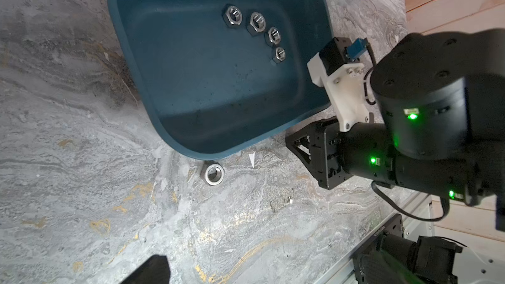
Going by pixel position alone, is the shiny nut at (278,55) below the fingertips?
no
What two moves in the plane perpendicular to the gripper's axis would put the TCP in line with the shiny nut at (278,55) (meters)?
0.015 to the right, 0.053 up
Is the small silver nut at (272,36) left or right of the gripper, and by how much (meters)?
0.006 to the right
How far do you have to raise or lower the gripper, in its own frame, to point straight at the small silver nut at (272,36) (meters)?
0.077 up
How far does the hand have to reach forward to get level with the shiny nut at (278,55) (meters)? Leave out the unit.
0.254
